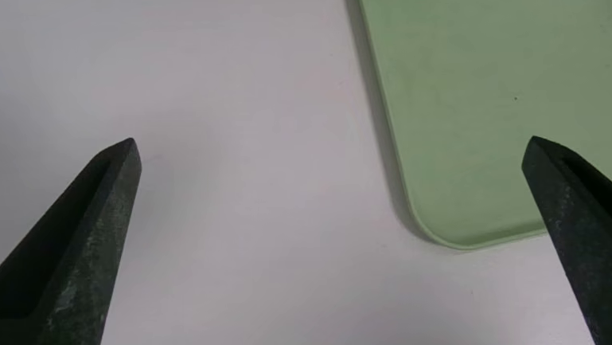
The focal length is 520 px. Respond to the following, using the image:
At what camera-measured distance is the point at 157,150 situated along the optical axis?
319mm

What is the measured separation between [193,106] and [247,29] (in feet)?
0.201

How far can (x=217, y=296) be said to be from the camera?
0.310 m

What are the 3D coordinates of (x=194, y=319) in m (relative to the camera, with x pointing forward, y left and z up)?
(0.308, 0.067, -0.088)

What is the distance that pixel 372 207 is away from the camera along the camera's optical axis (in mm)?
324

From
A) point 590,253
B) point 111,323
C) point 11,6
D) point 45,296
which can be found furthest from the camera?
point 11,6

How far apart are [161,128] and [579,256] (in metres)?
0.267

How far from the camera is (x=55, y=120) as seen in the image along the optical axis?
12.51 inches

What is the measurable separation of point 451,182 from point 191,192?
163mm

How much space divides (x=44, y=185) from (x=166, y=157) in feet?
0.252

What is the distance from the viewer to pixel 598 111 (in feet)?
1.111

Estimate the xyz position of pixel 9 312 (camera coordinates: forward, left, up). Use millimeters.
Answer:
(73, 43, -20)

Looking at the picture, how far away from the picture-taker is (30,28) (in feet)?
1.064

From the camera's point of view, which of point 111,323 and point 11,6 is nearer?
point 111,323

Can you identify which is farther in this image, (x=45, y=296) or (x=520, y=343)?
(x=520, y=343)

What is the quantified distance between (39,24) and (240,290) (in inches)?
8.45

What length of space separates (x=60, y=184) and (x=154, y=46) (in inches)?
4.14

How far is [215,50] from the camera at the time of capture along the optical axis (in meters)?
0.330

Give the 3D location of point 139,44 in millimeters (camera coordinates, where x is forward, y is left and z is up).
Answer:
(328, 108, 83)

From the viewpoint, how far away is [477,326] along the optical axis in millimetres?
318

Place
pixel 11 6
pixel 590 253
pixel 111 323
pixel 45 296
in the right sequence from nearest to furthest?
pixel 45 296, pixel 590 253, pixel 111 323, pixel 11 6

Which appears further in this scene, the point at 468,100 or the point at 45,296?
the point at 468,100

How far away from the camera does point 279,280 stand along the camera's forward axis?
31.4 cm
